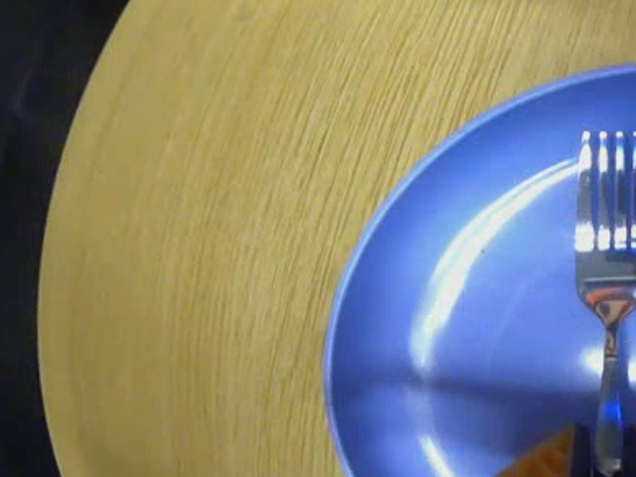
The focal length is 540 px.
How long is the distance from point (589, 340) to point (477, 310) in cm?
3.7

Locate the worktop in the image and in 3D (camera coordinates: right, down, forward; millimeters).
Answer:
(235, 148), at (-43, -47, 258)

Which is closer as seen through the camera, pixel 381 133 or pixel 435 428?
pixel 435 428

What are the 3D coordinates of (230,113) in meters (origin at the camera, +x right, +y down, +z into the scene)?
(-0.049, -0.067, 0.266)

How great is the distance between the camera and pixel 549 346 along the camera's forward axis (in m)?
0.149

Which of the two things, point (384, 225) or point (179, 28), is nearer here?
point (384, 225)

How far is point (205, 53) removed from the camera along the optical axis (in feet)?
0.965

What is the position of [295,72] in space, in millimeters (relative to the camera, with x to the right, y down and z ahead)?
(-16, -85, 243)

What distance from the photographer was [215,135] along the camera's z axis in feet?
0.885

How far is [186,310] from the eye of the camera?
0.872ft

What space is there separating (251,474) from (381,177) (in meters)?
0.165

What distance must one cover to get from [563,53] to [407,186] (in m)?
0.082

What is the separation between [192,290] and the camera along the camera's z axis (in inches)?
10.37

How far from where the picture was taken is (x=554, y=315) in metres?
0.149

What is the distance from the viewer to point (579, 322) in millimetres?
144

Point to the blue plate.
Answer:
[464,263]

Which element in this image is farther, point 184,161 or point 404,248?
point 184,161

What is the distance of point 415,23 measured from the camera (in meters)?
0.209
